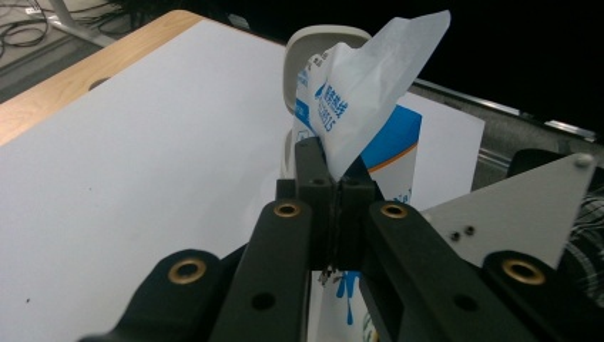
Which of point [144, 111] and point [319, 254] is at the greater distance from the camera?
Answer:
point [144, 111]
Which of point [537, 173] and point [96, 309] is at the greater distance from the camera?
Answer:
point [96, 309]
Which of point [83, 218] and point [264, 44] is at the greater distance from the camera?
Answer:
point [264, 44]
What depth would a depth sensor at the camera report for point [195, 234]?
Answer:
30.8 centimetres
What's the straight distance from point [195, 234] over to point [264, 44]?
Answer:
35.7 centimetres
